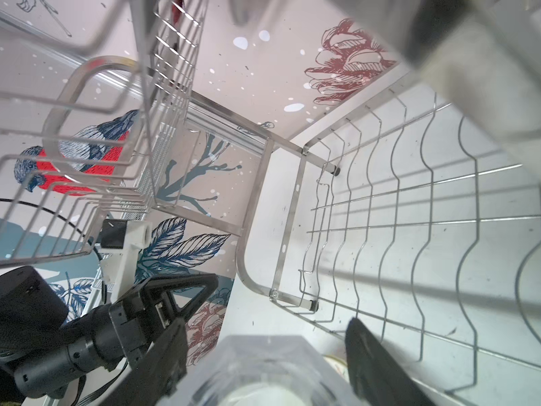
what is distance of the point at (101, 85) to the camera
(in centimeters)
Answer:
69.1
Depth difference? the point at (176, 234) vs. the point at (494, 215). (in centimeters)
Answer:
55.2
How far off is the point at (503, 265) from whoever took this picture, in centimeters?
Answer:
18.5
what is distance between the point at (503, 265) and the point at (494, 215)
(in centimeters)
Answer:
3.9
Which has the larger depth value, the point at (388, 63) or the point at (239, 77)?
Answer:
point at (239, 77)
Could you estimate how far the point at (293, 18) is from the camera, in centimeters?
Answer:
41.2
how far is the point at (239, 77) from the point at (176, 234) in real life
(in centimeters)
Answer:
49.0
